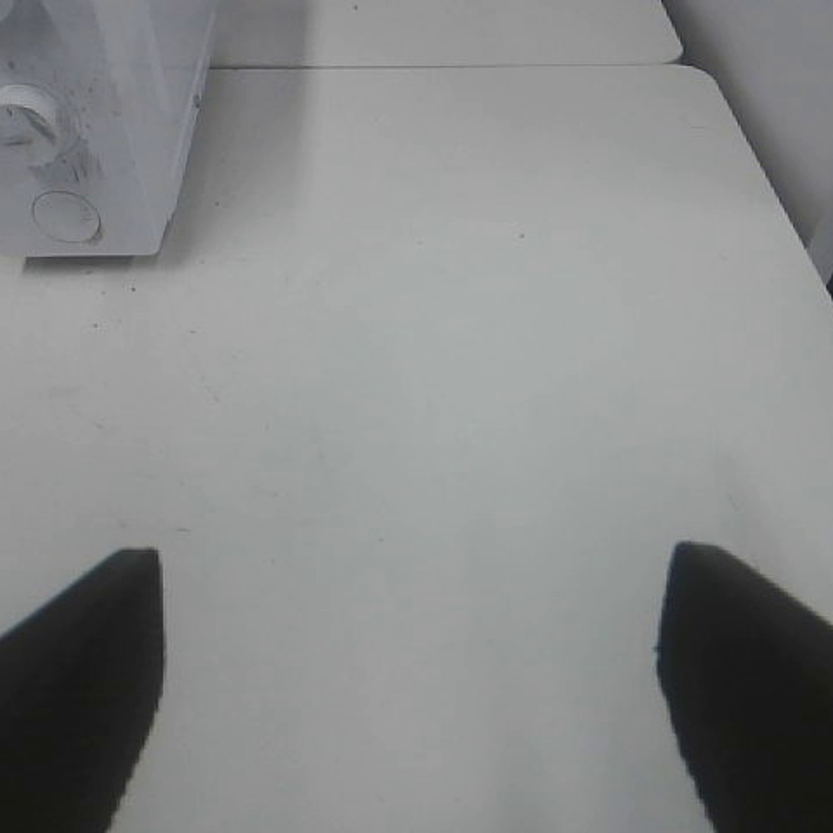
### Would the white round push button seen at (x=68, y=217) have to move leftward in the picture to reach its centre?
No

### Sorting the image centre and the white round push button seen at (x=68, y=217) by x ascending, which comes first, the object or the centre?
The object

